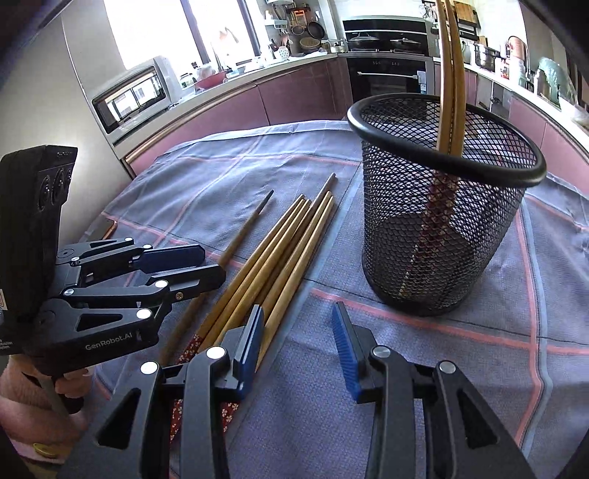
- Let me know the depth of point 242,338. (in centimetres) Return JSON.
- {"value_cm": 8.9}
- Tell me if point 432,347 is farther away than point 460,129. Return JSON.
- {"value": true}
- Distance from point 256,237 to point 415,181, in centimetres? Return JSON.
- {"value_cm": 13.8}
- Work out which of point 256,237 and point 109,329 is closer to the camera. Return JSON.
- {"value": "point 109,329"}
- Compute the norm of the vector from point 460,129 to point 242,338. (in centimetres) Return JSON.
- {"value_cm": 14.2}
